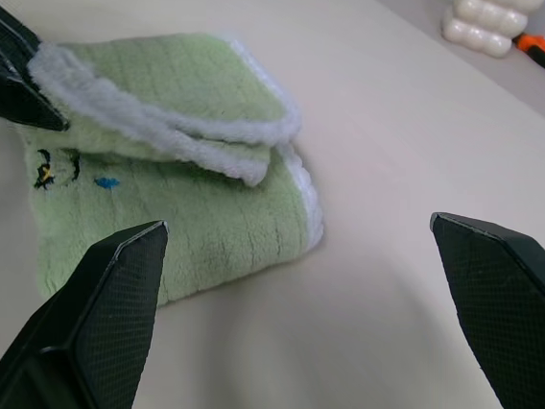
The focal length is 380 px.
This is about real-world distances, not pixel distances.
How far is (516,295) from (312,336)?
9.2cm

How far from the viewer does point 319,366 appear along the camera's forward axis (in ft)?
0.47

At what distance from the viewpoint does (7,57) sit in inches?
4.68

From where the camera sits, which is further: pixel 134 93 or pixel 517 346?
pixel 134 93

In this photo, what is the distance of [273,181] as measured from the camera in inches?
6.99

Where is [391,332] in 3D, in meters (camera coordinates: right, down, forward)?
(0.049, 0.052, 0.154)

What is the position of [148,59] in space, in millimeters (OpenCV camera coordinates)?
(-57, -67, 173)

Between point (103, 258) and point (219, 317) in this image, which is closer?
point (103, 258)

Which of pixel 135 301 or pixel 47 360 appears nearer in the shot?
pixel 47 360

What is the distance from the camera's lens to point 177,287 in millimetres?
146

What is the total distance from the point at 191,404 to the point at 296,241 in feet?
0.25

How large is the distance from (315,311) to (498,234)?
9.2cm

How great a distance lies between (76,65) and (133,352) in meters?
0.10

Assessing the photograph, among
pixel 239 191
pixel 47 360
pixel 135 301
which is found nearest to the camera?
pixel 47 360

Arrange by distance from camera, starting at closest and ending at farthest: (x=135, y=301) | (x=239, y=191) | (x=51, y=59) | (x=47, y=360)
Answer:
(x=47, y=360), (x=135, y=301), (x=51, y=59), (x=239, y=191)

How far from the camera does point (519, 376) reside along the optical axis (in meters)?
0.07

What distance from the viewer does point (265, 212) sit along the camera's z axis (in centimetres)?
16.8

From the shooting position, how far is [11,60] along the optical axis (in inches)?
4.70

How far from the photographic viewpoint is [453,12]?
0.46m

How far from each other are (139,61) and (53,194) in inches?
2.73

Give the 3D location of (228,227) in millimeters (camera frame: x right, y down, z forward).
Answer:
(-18, 10, 160)

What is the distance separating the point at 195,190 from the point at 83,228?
0.156ft

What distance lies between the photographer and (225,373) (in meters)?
0.14
